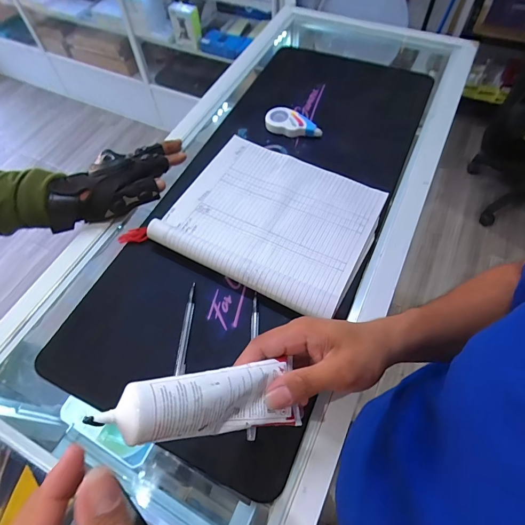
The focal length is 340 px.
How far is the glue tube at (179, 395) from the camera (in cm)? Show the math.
Opposite edges: (83, 419), (300, 424)
Actual size: about 15.8 cm
Apparent size = sqrt((300 - 83)^2 + (424 - 419)^2) = 217 px
Depth = focal length * actual size / apparent size = 340 * 15.8 / 217 = 24.8 cm
